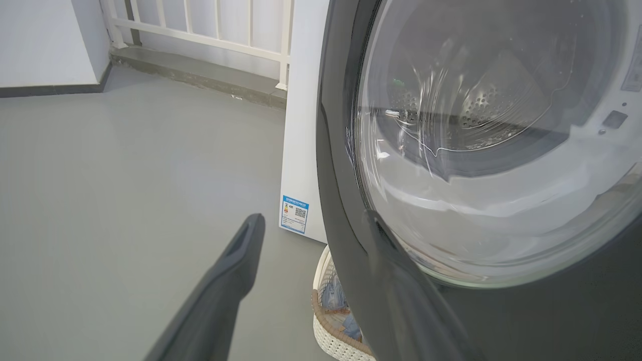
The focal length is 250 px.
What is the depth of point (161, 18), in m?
1.140
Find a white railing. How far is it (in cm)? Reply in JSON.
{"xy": [200, 39], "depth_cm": 116.2}
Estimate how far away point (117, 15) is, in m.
1.167
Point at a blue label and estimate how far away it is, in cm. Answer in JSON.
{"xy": [294, 215], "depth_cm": 57.4}
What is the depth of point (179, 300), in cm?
46.4
